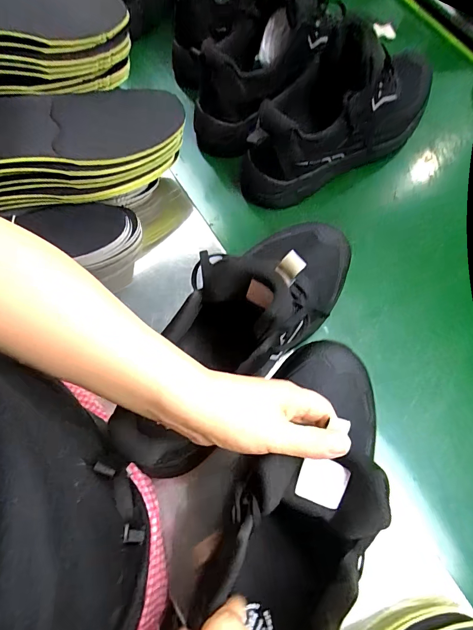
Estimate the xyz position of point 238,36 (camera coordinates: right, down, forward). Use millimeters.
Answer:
(2, -385, 494)

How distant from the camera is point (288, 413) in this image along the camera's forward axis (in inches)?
9.59

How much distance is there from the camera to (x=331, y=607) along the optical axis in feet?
0.784

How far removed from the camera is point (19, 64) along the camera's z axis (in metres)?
0.370

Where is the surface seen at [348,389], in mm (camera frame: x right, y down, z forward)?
(108, 71, 345)

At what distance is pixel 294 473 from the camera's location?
25.0 centimetres

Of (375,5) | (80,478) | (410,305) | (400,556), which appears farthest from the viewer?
(375,5)

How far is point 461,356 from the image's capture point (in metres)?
0.457

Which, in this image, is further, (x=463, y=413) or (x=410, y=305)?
(x=410, y=305)

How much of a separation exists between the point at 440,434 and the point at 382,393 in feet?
0.260

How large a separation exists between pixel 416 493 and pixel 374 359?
156mm

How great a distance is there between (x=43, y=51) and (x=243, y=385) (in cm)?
39.5

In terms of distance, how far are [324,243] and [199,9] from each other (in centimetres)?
43.3

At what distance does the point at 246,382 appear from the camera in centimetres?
24.2

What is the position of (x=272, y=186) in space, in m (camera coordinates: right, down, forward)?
(0.048, -0.170, 0.473)

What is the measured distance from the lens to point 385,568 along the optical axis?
0.393 m

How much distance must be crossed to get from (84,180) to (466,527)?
0.568 m

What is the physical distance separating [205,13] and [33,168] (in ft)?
1.294

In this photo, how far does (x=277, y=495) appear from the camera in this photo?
250mm

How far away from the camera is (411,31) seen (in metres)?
0.676

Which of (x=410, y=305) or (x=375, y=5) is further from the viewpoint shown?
(x=375, y=5)

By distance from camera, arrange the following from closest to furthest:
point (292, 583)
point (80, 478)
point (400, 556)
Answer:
1. point (80, 478)
2. point (292, 583)
3. point (400, 556)

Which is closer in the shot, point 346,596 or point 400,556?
point 346,596
